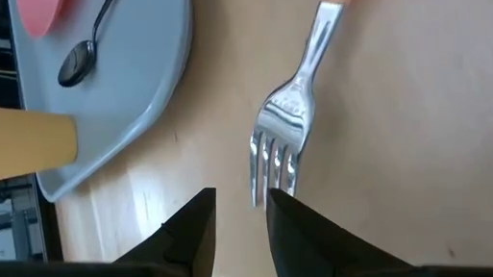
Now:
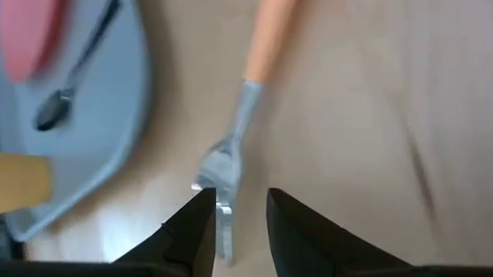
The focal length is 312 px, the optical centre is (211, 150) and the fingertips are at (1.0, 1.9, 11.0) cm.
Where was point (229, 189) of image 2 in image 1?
[294, 142]
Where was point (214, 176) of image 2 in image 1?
[275, 127]
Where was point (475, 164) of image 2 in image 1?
out of view
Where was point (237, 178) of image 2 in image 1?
[305, 127]
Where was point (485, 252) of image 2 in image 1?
out of view
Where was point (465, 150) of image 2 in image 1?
out of view
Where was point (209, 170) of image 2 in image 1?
[268, 120]
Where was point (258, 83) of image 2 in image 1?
[338, 4]
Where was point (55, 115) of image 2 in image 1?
[79, 70]
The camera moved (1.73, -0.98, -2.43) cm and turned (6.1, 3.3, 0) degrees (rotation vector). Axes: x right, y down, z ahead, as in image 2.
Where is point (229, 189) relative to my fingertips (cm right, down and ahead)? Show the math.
Same point in image 1: (294, 142)
Lens distortion: small
Without the rotation = (294, 142) rotated by (-6.1, -3.3, 0) degrees = (275, 175)
Shift in x = 275 - 229 = 46 px
Pixels from centre = 275 - 211 = 64 px
Depth = (focal length · move right - pixels from centre · move ahead) / shift = (312 · 1.73 - 64 · (-2.43)) / 46 = (539.76 - (-155.52)) / 46 = 695.28 / 46 = 15.1 cm
Right of the camera = (x - centre x) · depth / focal length = (229 - 211) · 15.1 / 312 = 0.9 cm
Down from the camera = (y - centre y) · depth / focal length = (189 - 150) · 15.1 / 312 = 1.9 cm
Offset = (right, down, depth) - fingertips = (0.9, 1.9, 15.1) - (1.0, 1.9, 11.0) = (-0.1, 0.0, 4.1) cm
Would the fingertips close on that exact spot? no
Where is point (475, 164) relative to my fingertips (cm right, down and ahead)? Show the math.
Same point in image 1: out of view, so can't triangulate
Depth by eye ≈ 9.2 cm
Right of the camera = (x - centre x) · depth / focal length = (475 - 211) · 9.2 / 312 = 7.8 cm
Down from the camera = (y - centre y) · depth / focal length = (164 - 150) · 9.2 / 312 = 0.4 cm
Offset = (right, down, depth) - fingertips = (7.8, 0.4, 9.2) - (1.0, 1.9, 11.0) = (6.8, -1.5, -1.8) cm
Would the fingertips close on that exact spot? no
